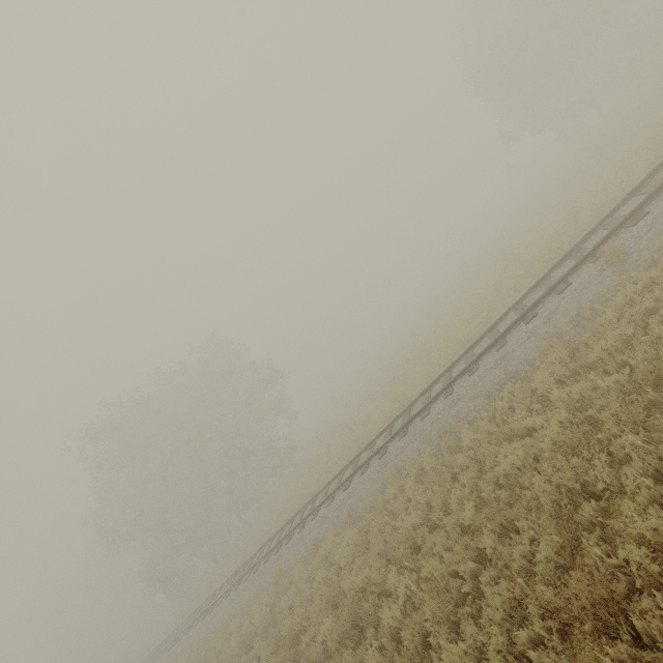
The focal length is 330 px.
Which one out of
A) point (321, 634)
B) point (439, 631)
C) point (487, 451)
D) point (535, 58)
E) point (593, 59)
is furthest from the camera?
point (593, 59)

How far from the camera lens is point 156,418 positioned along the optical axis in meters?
31.8

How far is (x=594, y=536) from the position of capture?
465cm

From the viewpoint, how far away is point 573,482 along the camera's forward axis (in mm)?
5312

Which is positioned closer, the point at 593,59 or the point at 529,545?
the point at 529,545

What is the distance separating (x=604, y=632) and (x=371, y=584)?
5.42 metres

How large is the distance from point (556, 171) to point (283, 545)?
34792 mm

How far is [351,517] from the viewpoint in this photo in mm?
12367

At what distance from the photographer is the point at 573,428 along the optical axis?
6.14 meters

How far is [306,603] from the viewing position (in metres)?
10.1

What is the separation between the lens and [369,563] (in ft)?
28.2

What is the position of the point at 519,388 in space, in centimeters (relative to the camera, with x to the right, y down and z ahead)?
(497, 152, 876)

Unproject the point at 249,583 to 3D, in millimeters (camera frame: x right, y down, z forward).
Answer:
(-4192, 12841, 16875)

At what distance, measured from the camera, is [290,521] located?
18.2 meters

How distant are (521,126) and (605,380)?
95.0 feet

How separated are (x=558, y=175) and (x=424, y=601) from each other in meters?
31.0

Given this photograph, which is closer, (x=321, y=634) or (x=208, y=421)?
(x=321, y=634)

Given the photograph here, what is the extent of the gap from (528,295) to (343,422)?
67.4 ft

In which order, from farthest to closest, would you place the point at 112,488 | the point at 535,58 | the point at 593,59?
the point at 112,488, the point at 593,59, the point at 535,58

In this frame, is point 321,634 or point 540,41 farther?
point 540,41
